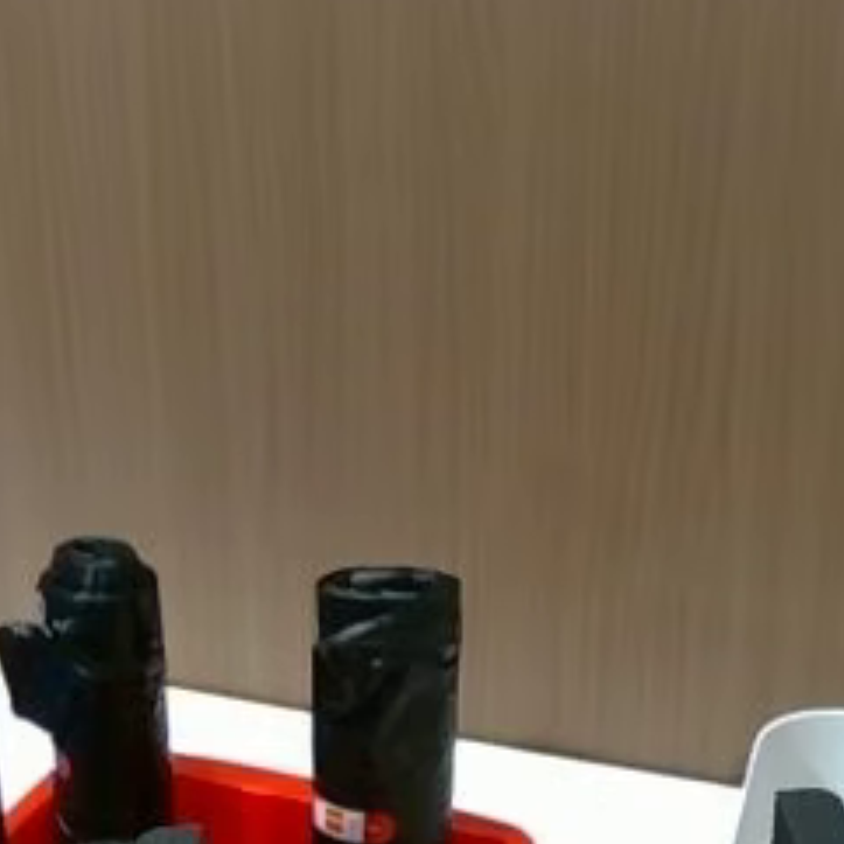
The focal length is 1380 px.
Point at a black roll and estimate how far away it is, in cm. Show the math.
Position in the image: (383, 660)
Edge pixels: (317, 818), (446, 823)
Size in pixels = sqrt((446 - 317)**2 + (823 - 818)**2) = 129 px
Physical size ~ 4.0 cm
Distance = focal length * physical size / size in pixels = 1380 * 4.0 / 129 = 42.8 cm
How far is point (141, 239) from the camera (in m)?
0.63
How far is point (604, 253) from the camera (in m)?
0.56
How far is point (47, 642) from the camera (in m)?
0.44
